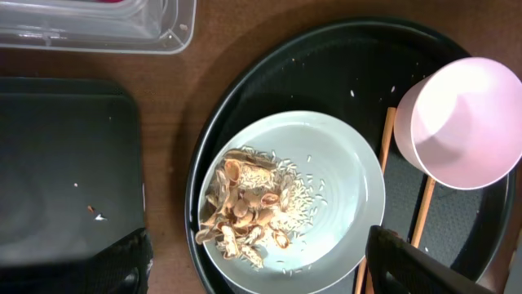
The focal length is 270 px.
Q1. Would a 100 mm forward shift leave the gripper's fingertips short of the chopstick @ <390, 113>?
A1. yep

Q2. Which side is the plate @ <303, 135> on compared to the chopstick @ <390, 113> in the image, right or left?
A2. left

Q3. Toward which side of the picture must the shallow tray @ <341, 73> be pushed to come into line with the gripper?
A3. left

